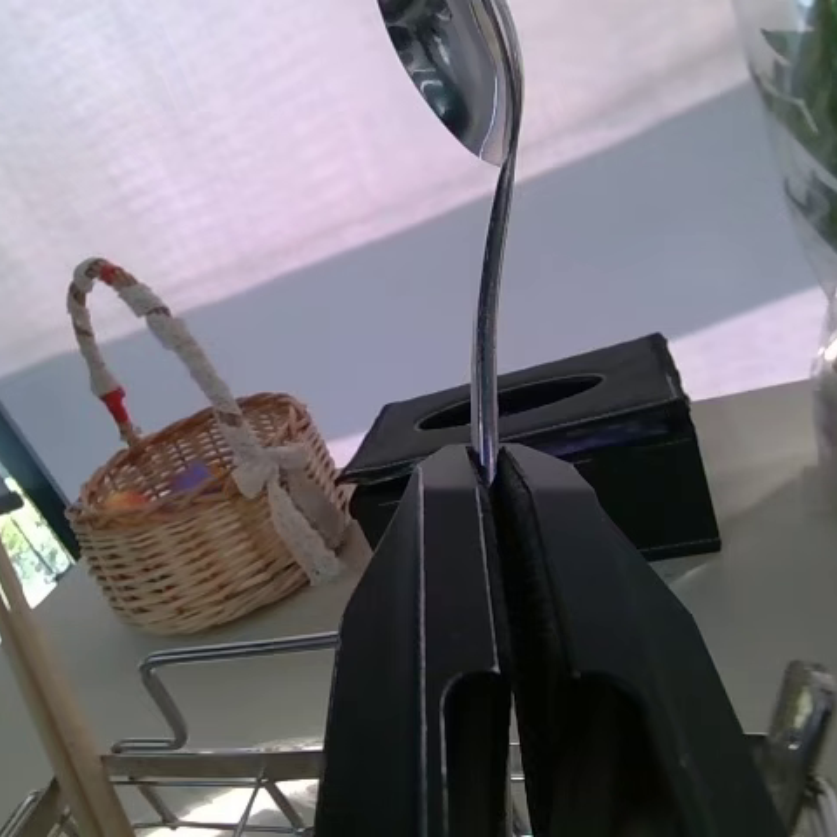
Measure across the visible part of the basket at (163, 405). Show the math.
Real span ≈ 25.4 cm
Opposite edges: (102, 260), (250, 610)
Apparent span = √((250 − 102)² + (610 − 260)²) = 380 px
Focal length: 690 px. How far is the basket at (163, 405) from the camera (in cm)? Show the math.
Depth = focal length × real span / apparent span = 690 × 25.4 / 380 = 46.1 cm
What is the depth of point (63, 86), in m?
0.718
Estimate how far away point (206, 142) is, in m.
0.701
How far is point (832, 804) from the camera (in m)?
0.126
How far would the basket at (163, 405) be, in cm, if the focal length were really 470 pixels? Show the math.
Depth = focal length × real span / apparent span = 470 × 25.4 / 380 = 31.4 cm
